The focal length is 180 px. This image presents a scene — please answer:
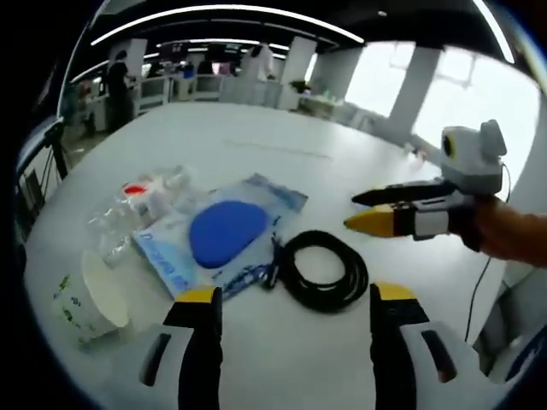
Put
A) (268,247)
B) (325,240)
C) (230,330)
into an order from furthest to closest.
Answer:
(325,240) → (268,247) → (230,330)

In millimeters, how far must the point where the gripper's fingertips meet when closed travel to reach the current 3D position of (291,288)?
61

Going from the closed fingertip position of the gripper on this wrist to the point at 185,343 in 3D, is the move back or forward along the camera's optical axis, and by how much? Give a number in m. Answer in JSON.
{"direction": "back", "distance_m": 0.075}

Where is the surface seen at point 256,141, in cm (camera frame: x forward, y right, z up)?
(45.4, -9.2, 18.5)

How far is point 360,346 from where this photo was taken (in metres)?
0.140

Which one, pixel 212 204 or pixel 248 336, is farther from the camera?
pixel 212 204

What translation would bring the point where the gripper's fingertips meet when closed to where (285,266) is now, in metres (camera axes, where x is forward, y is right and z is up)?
(0.063, -0.004, -0.008)

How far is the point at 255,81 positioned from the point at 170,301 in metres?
1.351

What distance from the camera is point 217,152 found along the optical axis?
36.1 cm

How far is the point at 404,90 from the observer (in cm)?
205.5

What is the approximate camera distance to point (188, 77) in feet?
10.606

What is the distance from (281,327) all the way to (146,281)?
0.476 feet

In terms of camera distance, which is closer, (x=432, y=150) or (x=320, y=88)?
(x=432, y=150)

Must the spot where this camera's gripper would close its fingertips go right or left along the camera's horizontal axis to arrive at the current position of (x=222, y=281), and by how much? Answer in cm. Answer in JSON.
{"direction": "left", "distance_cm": 6.3}

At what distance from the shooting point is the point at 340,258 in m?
0.227

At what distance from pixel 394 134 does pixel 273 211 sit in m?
3.068

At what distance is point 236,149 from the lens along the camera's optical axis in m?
0.389

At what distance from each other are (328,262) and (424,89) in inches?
121.91

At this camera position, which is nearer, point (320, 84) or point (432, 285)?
point (432, 285)

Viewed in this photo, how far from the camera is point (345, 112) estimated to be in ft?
8.447

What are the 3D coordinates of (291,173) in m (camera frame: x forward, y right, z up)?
(0.364, 0.001, 0.075)

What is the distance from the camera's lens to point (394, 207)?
148 mm

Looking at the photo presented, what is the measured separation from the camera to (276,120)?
690 mm

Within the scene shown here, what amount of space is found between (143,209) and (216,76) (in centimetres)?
267.7

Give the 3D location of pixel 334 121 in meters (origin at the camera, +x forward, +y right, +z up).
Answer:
(2.542, 0.677, 1.391)

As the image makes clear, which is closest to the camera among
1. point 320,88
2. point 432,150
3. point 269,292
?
point 269,292

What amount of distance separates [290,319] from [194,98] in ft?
9.431
